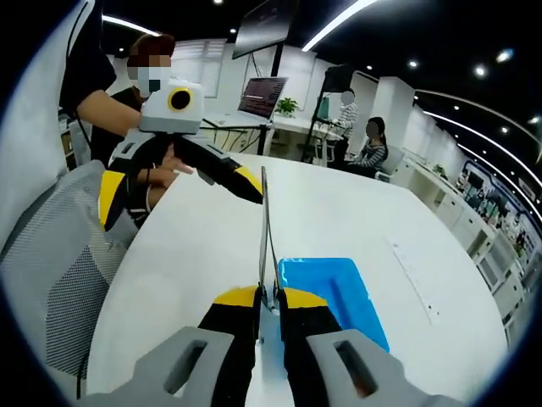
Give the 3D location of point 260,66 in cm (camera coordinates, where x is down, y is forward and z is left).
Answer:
(-330.8, 325.8, 28.1)

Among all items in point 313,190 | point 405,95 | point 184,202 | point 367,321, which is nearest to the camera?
point 367,321

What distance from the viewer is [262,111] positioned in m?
0.778

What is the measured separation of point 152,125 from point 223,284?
0.757 ft

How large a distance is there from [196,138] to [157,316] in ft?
0.779

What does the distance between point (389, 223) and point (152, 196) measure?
81.9 cm

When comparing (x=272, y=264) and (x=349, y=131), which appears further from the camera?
(x=349, y=131)

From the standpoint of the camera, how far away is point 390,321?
210mm

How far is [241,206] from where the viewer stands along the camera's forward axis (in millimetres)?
408

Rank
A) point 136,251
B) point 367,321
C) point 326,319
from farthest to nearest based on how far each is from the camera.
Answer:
point 136,251, point 367,321, point 326,319

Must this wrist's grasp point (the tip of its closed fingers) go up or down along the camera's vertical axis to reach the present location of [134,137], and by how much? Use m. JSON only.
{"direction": "up", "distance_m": 0.136}

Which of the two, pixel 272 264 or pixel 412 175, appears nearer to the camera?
pixel 272 264

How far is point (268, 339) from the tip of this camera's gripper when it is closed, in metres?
0.120

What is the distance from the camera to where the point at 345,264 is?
0.834 feet

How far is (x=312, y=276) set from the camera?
26.2 centimetres

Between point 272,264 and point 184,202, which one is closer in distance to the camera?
point 272,264

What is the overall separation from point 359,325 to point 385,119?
4286mm

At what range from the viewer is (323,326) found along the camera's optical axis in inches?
2.54

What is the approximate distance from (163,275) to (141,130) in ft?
0.670

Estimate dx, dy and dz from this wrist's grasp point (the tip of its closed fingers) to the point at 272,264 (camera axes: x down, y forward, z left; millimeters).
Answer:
(34, 164, 4)

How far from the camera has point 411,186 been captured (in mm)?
2379

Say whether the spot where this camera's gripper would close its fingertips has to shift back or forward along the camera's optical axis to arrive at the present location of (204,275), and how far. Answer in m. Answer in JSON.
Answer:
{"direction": "forward", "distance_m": 0.117}

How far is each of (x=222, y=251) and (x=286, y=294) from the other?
0.710 ft

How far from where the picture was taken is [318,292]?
253 millimetres

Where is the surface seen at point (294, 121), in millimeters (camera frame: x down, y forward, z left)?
(-1255, 2408, -322)

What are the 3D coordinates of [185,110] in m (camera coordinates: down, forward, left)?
(-0.110, 0.165, 0.099)

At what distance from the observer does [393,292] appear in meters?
0.264
